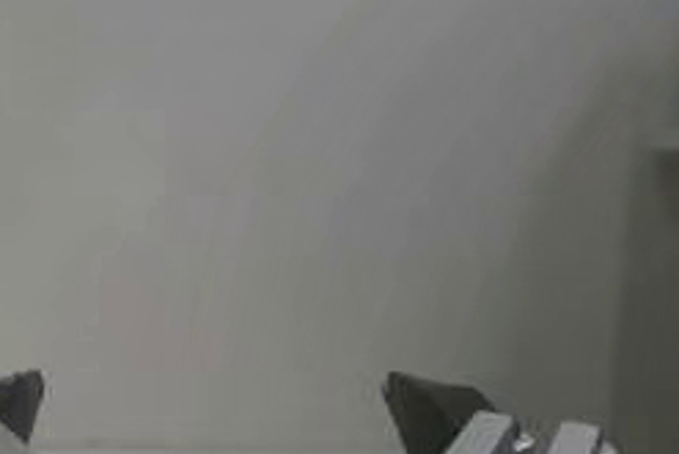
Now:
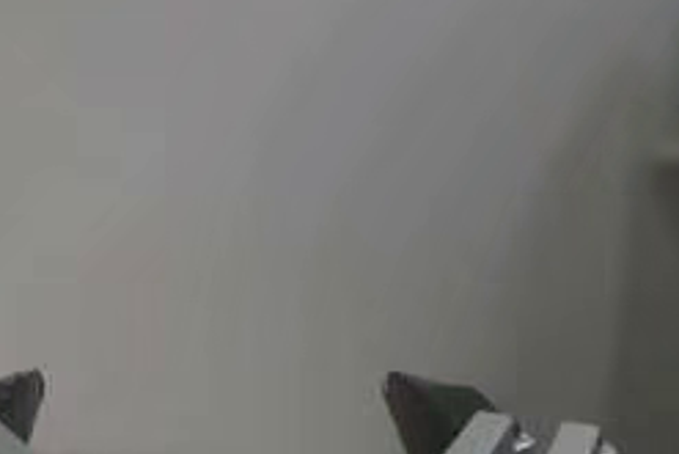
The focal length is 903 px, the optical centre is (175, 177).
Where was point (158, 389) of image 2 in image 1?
[168, 376]
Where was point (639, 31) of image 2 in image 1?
[638, 23]
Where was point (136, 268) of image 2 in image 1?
[146, 259]
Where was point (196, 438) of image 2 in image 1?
[206, 424]
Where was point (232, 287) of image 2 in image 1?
[240, 277]
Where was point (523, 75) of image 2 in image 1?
[524, 68]
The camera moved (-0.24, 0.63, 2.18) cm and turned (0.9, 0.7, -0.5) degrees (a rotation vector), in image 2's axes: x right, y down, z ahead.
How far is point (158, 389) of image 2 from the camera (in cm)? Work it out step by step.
Same point in image 1: (168, 376)
Lens distortion: small
Without the rotation = (168, 376) rotated by (-0.9, -0.7, 0.5) degrees = (155, 391)
Disparity in x = 155 − 158 = -3 px, too small to triangulate
Estimated depth ≈ 73.5 cm
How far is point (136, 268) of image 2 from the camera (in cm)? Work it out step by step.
Same point in image 1: (146, 259)
Lens distortion: small
Without the rotation = (146, 259) rotated by (-0.9, -0.7, 0.5) degrees = (134, 273)
Disparity in y = 273 − 268 = 5 px, too small to triangulate
Estimated depth ≈ 73.4 cm
